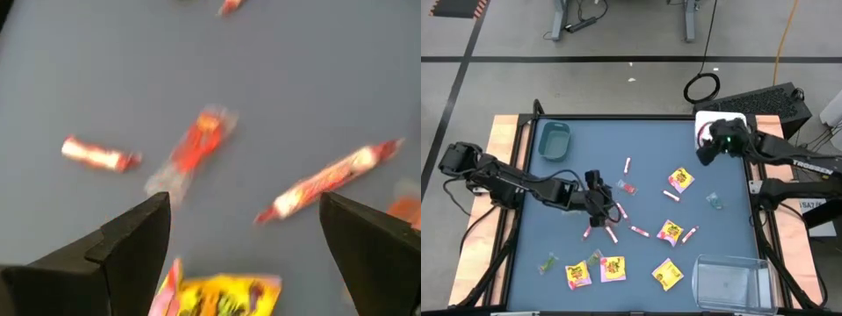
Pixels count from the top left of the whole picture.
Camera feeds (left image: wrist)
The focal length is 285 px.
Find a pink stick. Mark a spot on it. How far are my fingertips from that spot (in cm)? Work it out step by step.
Where the fingertips would meet: pixel (246, 210), depth ~ 11.0 cm
Pink stick: pixel (328, 179), depth ~ 16.6 cm
Forward = object depth - fingertip depth = 16.6 - 11.0 = 5.6 cm
Right of the fingertips ~ 5.4 cm
Down from the fingertips ~ -0.8 cm
Total distance = sqrt(forward**2 + right**2 + down**2) = sqrt(5.6**2 + 5.4**2 + (-0.8)**2) = 7.8 cm
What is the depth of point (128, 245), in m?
0.07
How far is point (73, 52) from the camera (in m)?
0.30
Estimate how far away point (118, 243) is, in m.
0.07
